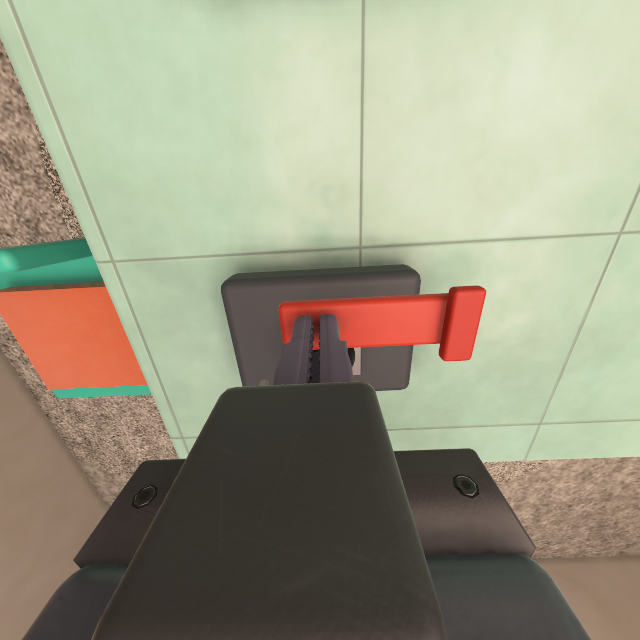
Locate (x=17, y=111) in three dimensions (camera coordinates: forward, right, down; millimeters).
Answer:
(838, -1023, -705)

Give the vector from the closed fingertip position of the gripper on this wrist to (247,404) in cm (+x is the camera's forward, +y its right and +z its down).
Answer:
(-12.3, -1.1, 1.1)

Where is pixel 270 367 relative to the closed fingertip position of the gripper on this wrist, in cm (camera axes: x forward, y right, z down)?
(13.5, -5.8, 5.4)

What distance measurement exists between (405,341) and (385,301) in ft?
0.111

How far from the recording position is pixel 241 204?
27.5cm

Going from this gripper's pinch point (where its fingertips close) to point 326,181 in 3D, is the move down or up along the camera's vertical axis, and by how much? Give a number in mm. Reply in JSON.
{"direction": "up", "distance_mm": 152}

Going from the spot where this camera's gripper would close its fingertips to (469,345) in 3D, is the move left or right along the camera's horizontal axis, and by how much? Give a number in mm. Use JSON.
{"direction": "right", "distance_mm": 101}

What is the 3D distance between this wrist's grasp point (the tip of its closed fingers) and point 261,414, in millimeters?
127

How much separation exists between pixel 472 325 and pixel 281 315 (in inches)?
4.85

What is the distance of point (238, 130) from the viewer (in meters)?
0.247

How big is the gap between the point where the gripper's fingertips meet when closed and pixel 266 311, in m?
0.120

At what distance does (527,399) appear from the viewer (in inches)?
15.30

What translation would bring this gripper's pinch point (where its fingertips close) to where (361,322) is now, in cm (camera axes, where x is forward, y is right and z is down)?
(-0.1, 3.0, -0.2)

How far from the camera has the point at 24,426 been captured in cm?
129.8

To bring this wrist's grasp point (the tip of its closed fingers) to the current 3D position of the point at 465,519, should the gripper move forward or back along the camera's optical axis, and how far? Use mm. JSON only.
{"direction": "back", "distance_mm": 123}

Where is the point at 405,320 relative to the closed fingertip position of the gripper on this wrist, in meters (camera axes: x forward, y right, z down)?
(-0.002, 0.060, -0.004)

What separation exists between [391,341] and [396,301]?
0.096ft

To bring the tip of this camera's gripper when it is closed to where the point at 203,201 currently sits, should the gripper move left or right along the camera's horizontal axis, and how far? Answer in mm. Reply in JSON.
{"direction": "left", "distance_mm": 126}

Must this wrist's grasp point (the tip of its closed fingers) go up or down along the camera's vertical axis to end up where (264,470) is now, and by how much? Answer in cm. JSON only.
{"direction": "down", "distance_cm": 1.6}

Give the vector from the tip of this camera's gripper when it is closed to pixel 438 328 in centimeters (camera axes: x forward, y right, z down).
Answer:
(0.1, 8.3, 0.2)
